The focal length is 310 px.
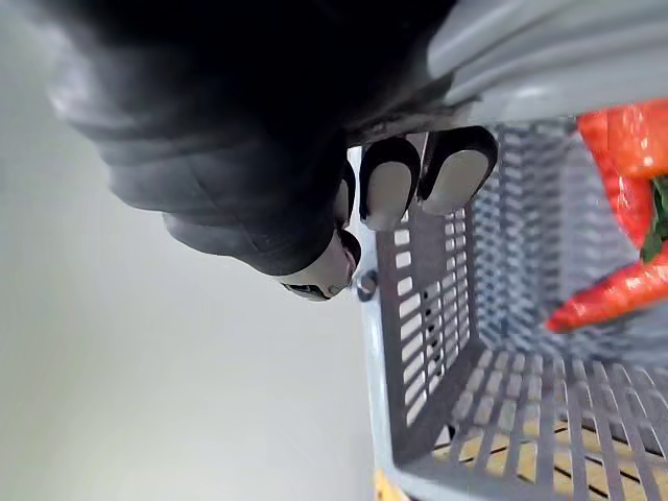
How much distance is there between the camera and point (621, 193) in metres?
0.215

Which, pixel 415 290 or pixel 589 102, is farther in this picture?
pixel 415 290

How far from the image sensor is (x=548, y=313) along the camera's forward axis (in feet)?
0.913

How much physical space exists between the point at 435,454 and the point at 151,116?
24.4 cm

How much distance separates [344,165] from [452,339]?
236 millimetres

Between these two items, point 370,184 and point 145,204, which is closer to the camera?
point 145,204

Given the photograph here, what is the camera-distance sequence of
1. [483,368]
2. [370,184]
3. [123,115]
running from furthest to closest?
[483,368]
[370,184]
[123,115]

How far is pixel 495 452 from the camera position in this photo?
0.677 ft

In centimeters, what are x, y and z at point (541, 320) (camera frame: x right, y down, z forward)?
(19.2, 5.3, 28.1)

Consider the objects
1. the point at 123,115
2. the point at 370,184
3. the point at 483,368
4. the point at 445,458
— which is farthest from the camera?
the point at 483,368

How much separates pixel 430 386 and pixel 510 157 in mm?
216

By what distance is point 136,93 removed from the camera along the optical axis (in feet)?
0.130

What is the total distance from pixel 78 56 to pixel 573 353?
1.134 feet

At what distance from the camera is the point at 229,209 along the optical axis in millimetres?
61

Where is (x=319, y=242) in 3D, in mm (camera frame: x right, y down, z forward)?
(-1, -5, 83)

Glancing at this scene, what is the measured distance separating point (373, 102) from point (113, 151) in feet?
0.157

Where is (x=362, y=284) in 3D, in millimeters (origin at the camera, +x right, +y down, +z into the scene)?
(22, 13, 183)

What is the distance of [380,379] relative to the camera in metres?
0.192

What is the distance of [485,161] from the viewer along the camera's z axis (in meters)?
0.089

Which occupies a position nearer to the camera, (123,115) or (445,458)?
(123,115)

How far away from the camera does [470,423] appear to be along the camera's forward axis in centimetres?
23.2

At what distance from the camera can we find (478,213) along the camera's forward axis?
302 mm

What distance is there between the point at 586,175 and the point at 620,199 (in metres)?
0.043
